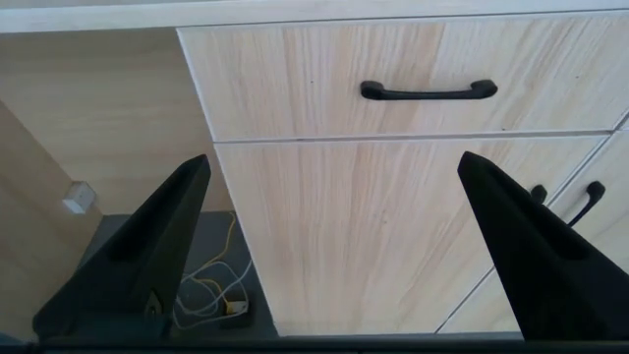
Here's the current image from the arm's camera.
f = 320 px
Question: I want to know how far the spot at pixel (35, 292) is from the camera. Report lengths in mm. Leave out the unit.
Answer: 1014

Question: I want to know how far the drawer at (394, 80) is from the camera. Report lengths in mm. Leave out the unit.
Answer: 286

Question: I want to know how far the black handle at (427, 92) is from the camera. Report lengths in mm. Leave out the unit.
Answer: 284

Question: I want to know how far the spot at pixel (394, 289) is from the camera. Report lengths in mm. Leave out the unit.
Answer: 668

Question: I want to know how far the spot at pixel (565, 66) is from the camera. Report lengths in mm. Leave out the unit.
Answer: 286

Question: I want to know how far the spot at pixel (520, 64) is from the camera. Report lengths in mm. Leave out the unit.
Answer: 281

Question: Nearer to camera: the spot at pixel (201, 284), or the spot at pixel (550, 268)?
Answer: spot at pixel (550, 268)

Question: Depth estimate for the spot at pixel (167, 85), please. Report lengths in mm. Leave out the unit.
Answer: 884

